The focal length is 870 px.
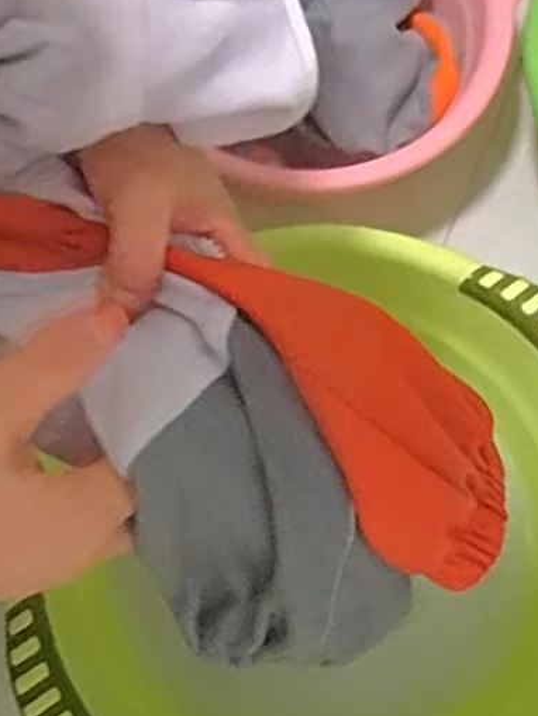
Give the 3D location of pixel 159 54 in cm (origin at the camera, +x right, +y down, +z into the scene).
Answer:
(-3.6, -10.1, 29.2)

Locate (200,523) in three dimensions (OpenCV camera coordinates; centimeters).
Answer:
(-2.6, 6.2, 32.2)

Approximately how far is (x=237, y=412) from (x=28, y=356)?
77 millimetres

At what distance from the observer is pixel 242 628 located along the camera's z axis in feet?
1.288

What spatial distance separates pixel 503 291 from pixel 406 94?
25.1 cm

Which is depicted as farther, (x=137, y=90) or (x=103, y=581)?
(x=103, y=581)

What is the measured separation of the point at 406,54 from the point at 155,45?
1.754 ft

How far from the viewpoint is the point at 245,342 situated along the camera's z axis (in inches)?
12.39

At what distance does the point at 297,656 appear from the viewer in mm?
425

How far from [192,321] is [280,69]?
0.096 m

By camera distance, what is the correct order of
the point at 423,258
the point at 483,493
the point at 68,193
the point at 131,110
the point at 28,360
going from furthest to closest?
the point at 423,258 > the point at 483,493 > the point at 68,193 > the point at 131,110 > the point at 28,360

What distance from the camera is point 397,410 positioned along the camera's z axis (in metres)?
0.341

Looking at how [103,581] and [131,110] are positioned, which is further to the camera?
[103,581]

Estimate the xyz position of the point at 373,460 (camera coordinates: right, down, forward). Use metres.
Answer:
(0.041, 0.040, 0.337)

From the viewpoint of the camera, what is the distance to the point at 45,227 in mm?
347

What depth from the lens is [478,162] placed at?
0.810 metres

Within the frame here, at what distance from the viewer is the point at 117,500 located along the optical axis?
290mm

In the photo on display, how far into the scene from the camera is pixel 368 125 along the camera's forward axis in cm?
75.8

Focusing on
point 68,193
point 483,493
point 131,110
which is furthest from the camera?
point 483,493

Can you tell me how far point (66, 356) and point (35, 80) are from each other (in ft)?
0.331

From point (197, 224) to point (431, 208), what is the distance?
0.488m

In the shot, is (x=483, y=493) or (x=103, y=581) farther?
(x=103, y=581)

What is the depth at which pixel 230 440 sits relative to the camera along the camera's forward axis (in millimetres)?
308
